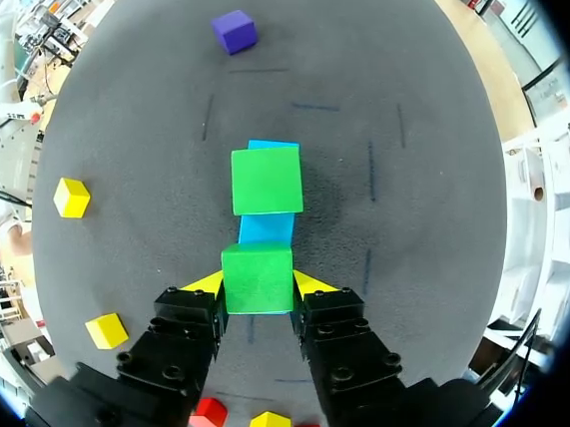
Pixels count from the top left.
How do the spot at pixel 379,91 and the green cube near 258,278 compare, which is closer to the camera?
green cube near 258,278
Which sits closer to the camera, the spot at pixel 183,337 or the spot at pixel 119,216, in this frame?
spot at pixel 183,337
Along the viewing direction, how far away is the spot at pixel 314,237? Give it in millimetres. Digits only.
145
40 mm — is the spot at pixel 265,295 closer than that to the camera? Answer yes or no.
No.
Give me the range from the camera to the spot at pixel 155,221. Give it in millimetres. Digits only.
147
the camera and the spot at pixel 148,217 more than 90 mm apart? Answer yes or no.
Yes.
What's the distance between the spot at pixel 148,217 and the green cube near 258,278? Give it in millimetres. Digits only.
117
The spot at pixel 265,295 from the spot at pixel 183,337, distance? Give it in millimetres. Digits only.
41
